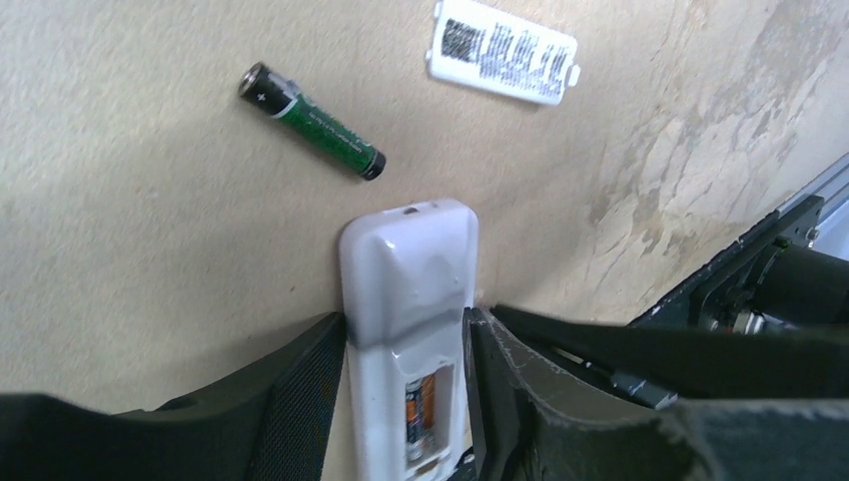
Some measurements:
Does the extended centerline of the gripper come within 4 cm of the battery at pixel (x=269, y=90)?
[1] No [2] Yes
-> 1
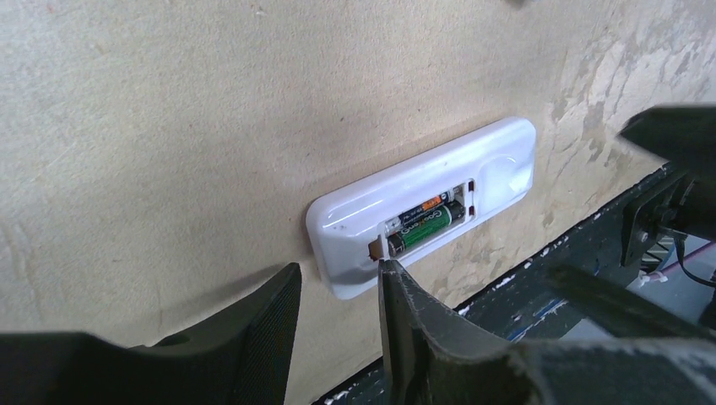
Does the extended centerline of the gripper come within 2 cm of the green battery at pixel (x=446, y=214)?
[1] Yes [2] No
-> 2
